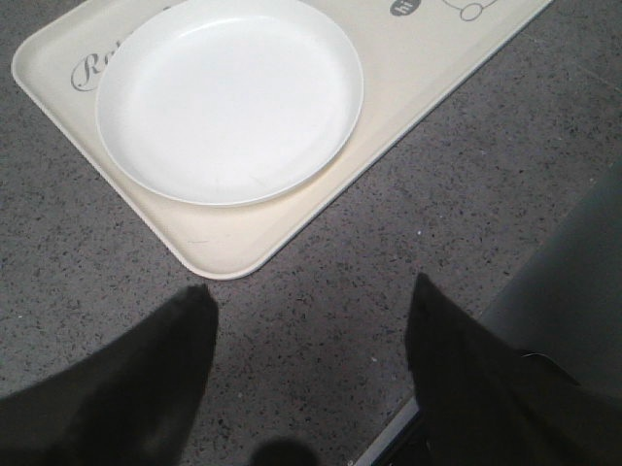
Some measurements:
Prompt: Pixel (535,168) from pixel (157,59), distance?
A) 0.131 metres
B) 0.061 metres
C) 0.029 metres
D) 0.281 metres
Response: D

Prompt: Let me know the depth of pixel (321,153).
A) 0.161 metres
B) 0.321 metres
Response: B

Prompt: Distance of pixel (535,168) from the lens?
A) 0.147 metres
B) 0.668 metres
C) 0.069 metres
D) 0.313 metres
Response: D

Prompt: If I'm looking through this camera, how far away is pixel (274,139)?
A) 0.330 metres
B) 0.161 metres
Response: A

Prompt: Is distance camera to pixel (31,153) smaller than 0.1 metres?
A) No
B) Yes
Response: A

